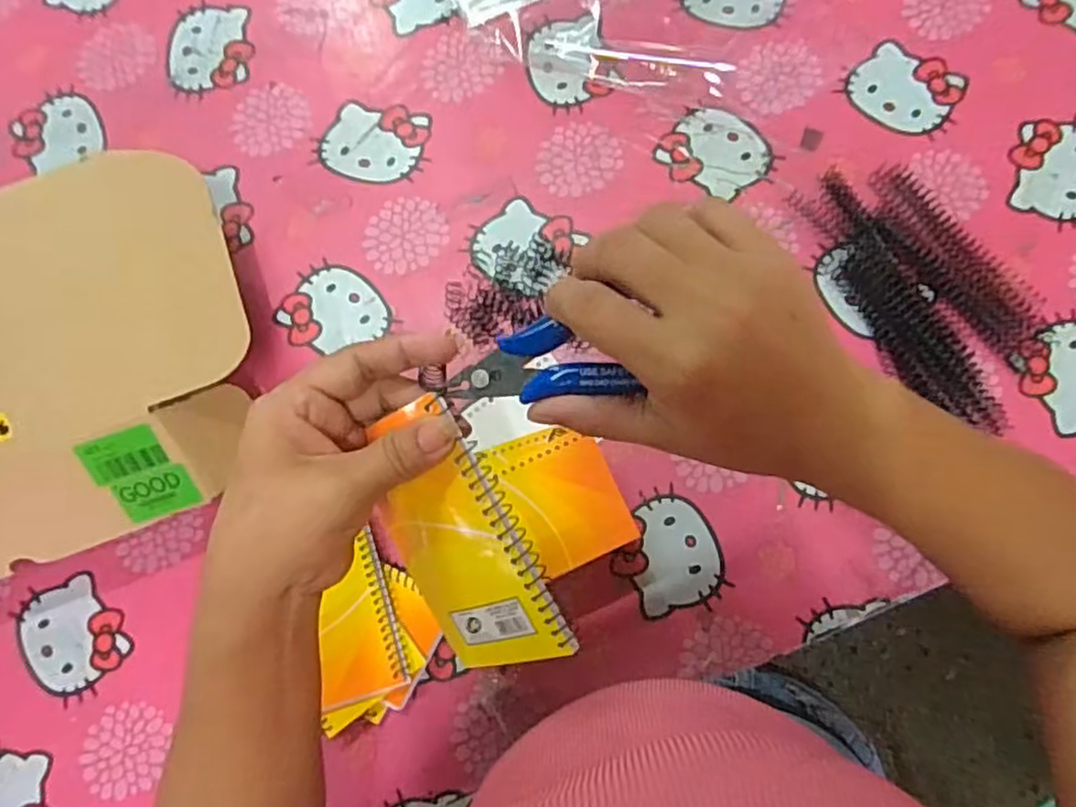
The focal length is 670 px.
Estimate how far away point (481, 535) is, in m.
0.308
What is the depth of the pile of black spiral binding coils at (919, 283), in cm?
48.3
